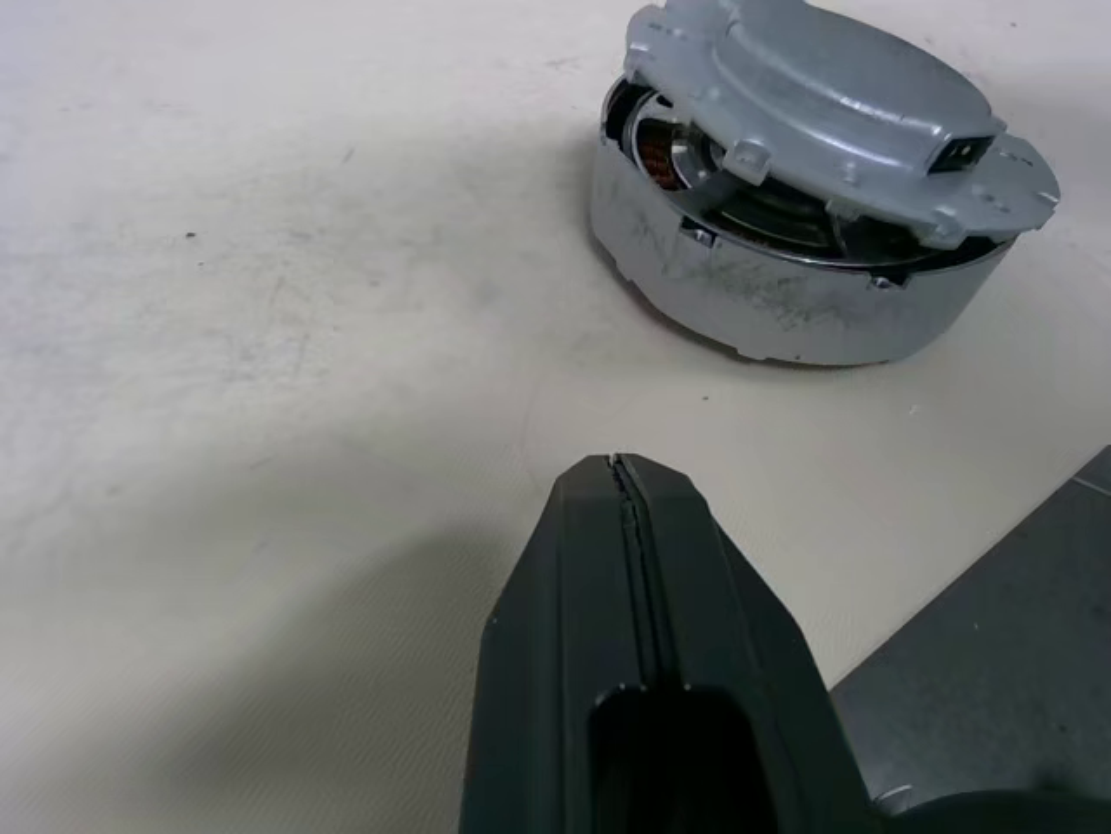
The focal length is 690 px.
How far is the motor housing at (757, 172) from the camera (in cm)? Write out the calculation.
Actual span ≈ 9.0 cm
Endpoints: (600, 111), (997, 265)
Apparent span = √((997 - 600)² + (265 - 111)²) = 426 px
Distance = focal length · actual span / apparent span = 690 · 9.0 / 426 = 14.6 cm
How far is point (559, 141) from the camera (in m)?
0.195
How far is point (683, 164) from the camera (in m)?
0.150
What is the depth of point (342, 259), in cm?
15.8
